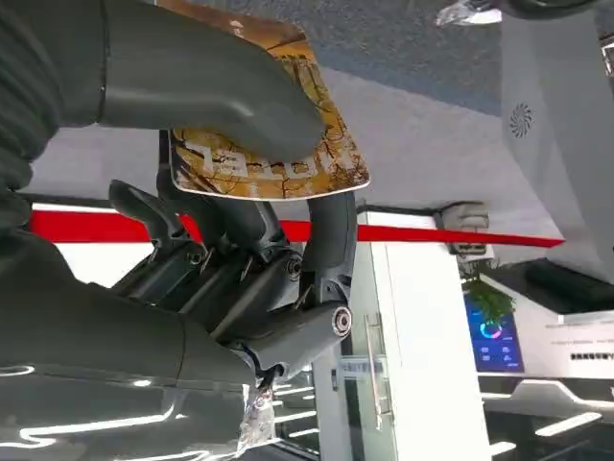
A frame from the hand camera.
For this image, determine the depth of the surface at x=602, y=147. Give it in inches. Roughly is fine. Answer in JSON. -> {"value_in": 38}
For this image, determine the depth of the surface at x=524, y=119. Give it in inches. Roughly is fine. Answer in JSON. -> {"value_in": 43}
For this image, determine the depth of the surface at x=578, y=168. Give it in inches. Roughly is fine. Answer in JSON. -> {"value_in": 37}
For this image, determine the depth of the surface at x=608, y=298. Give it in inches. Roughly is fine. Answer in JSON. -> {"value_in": 32}
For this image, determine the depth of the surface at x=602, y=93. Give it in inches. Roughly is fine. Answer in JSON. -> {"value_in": 40}
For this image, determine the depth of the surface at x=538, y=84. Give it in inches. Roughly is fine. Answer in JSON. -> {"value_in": 40}
